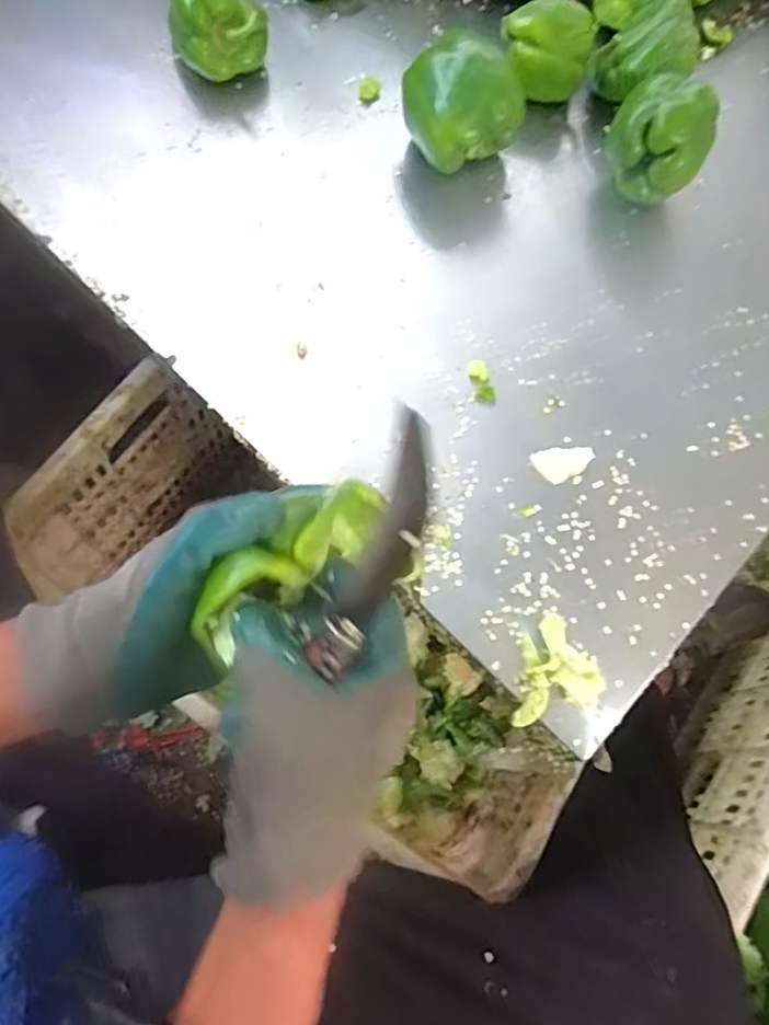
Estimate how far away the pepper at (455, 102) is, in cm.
58.2
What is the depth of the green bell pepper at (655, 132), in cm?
58.8
